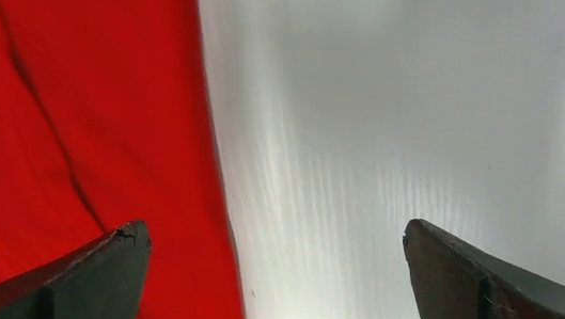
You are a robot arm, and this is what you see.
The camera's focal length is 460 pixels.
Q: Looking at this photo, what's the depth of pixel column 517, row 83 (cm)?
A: 18.0 cm
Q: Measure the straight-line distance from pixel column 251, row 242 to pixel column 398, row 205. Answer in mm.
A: 79 mm
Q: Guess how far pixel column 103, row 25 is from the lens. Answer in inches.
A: 8.5 in
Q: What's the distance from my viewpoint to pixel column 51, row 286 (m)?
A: 0.089 m
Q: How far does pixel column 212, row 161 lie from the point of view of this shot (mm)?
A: 229 mm
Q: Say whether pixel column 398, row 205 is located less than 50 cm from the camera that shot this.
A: yes
